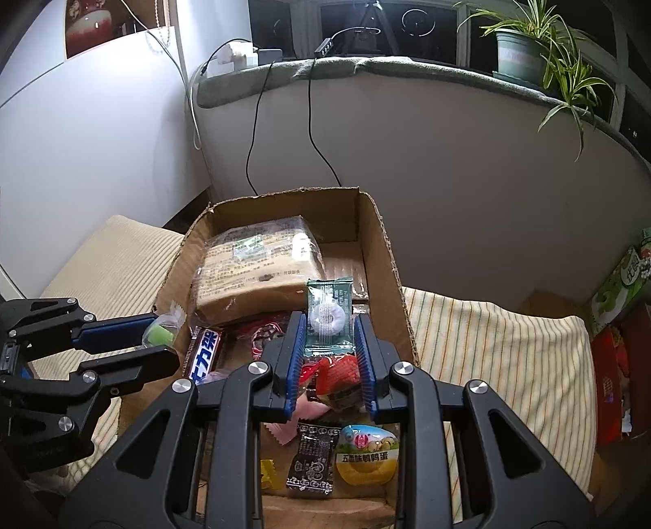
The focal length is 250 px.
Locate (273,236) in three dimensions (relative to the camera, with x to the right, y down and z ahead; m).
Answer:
(-0.047, -0.018, 0.215)

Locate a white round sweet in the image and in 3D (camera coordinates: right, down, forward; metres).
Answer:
[328,318], at (0.000, 0.031, 0.125)

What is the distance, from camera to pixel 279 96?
42.3 cm

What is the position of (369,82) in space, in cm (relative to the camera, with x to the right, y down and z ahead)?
(7.3, -30.2, 35.3)

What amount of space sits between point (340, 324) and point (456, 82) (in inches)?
16.26

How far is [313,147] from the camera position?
0.48 m

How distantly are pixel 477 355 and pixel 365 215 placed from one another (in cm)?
16.1

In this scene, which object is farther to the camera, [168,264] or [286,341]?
[168,264]

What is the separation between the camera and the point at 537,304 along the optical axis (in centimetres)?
49.6

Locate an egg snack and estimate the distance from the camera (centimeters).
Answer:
(366, 452), 11.0 centimeters

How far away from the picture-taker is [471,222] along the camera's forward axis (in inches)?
17.91

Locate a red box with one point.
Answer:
(610, 383)

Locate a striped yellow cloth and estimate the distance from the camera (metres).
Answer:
[488, 338], 0.175 metres

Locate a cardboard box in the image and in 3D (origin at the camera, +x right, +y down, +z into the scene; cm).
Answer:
(383, 240), at (4.2, -1.3, 18.6)

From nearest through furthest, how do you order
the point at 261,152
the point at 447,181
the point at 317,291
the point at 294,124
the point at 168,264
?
the point at 317,291
the point at 168,264
the point at 447,181
the point at 294,124
the point at 261,152

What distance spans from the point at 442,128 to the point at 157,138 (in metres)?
0.64

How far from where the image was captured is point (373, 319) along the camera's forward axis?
0.20 metres

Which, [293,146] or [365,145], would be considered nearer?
[365,145]

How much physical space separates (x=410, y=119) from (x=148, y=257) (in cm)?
47.0

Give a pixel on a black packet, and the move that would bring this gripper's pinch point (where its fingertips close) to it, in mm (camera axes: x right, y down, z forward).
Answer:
(313, 460), offset (-9, 87, -14)

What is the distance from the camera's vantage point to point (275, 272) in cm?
19.1

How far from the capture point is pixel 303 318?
4.54 inches

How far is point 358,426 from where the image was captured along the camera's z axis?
12.6cm
